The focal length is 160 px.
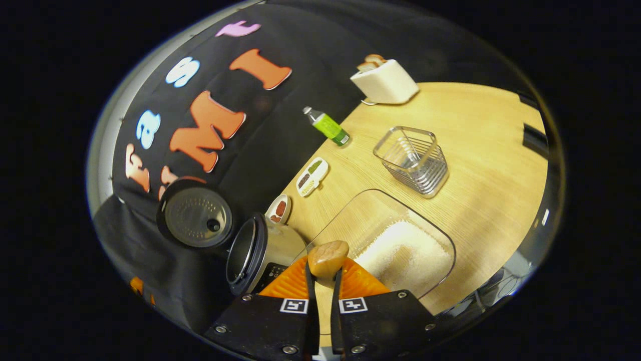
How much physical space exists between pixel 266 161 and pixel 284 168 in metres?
0.103

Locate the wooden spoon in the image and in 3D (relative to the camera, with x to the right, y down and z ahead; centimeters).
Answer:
(327, 256), at (0.4, 6.0, 10.6)

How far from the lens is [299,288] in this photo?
0.083m

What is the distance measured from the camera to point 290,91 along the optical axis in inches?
24.38

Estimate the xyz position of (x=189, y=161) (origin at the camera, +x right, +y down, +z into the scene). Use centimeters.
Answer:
(-67.6, -12.9, 61.4)

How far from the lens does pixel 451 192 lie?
0.200 meters

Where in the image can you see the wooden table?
[481,150]

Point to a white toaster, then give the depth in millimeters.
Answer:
(385, 80), 354 millimeters

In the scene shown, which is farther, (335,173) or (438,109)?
(335,173)

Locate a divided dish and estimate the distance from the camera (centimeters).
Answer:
[311,176], 61.5 centimeters

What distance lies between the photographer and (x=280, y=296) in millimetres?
73

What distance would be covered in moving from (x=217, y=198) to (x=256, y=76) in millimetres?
625

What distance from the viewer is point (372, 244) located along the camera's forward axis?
0.873ft

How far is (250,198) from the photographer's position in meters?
0.819

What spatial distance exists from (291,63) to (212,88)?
1.316 feet

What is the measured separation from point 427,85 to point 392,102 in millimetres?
180

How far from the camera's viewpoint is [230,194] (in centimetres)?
77.0

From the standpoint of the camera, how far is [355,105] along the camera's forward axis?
0.732 meters

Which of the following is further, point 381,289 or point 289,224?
point 289,224

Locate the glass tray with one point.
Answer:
(436,235)

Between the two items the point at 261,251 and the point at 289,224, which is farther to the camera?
the point at 289,224

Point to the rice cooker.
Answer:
(258, 253)

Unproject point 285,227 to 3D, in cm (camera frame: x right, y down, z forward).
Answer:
(-8.7, 12.0, 37.2)
